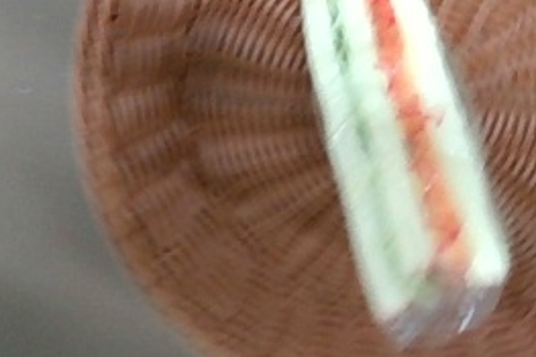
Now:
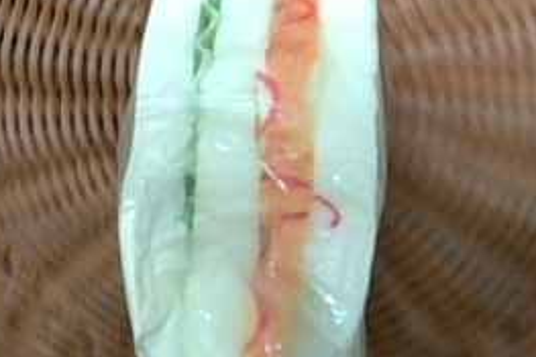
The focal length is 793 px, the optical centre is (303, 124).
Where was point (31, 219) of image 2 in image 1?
[267, 217]
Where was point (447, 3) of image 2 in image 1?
[534, 30]
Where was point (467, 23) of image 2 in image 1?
out of view
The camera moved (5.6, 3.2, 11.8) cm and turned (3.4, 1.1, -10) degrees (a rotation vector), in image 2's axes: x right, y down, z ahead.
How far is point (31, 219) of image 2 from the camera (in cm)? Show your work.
Same point in image 1: (267, 217)
Lens distortion: small
Without the rotation = (267, 217) rotated by (-3.4, -1.1, 10) degrees = (232, 256)
Parallax in x = 232 - 31 = 201 px
Pixels from centre = 232 - 303 = -71 px
Depth = (focal length × move right - pixels from centre × move ahead) / parallax = (793 × 5.6 - (-71) × 11.8) / 201 = (4440.8 - (-837.8)) / 201 = 5278.6 / 201 = 26.3 cm
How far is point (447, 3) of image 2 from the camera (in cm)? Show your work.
Same point in image 1: (534, 30)
Lens distortion: small
Without the rotation = (534, 30) rotated by (-3.4, -1.1, 10) degrees = (525, 117)
Parallax in y = 117 - 3 = 114 px
Pixels from centre = 117 - 124 = -7 px
Depth = (focal length × move down - pixels from centre × move ahead) / parallax = (793 × 3.2 - (-7) × 11.8) / 114 = (2537.6 - (-82.6)) / 114 = 2620.2 / 114 = 23.0 cm
